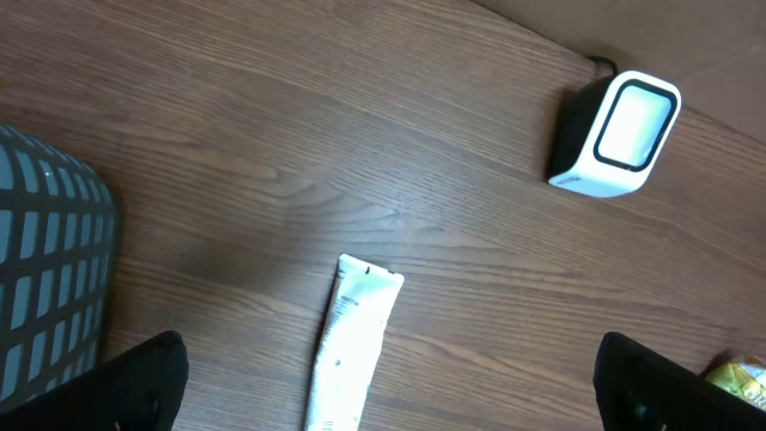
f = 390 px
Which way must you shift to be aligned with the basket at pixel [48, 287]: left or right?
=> Left for the basket at pixel [48, 287].
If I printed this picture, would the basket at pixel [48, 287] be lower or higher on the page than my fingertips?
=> In the picture, the basket at pixel [48, 287] appears higher than the fingertips.
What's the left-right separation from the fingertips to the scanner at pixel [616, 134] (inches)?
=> From here, 9.3 inches to the right.
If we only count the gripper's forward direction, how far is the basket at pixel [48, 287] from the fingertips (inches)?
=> That'd be 4.9 inches.
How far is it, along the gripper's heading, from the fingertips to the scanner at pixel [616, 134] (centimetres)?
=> 32.0 centimetres along the approach axis.
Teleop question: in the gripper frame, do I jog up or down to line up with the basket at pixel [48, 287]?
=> The gripper should go down.
